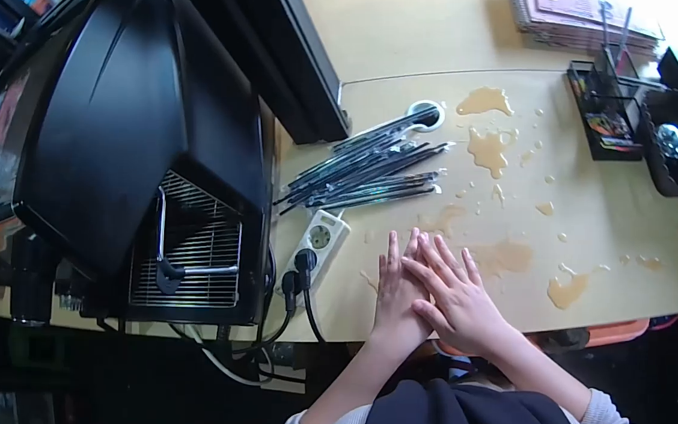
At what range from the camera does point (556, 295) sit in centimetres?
47.4

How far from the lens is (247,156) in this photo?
20.35 inches

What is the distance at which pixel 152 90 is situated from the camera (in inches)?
12.51

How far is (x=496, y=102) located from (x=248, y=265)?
506 millimetres

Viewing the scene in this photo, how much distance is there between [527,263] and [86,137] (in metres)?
0.572

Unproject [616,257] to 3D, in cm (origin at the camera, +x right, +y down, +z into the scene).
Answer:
(43.9, 6.1, 46.4)

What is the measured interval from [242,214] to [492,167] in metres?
0.405

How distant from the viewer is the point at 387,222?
583mm

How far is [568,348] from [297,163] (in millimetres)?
868

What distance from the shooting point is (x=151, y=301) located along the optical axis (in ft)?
1.826

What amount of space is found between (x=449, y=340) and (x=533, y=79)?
51.4 cm

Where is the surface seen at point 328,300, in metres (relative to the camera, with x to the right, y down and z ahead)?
(-0.018, 0.138, 0.573)

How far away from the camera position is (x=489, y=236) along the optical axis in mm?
530

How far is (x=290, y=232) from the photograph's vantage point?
2.025 feet

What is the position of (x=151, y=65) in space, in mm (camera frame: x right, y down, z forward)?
(-189, -149, 315)

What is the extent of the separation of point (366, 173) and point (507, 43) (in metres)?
0.411

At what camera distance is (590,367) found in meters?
1.176

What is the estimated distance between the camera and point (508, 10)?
0.660 m
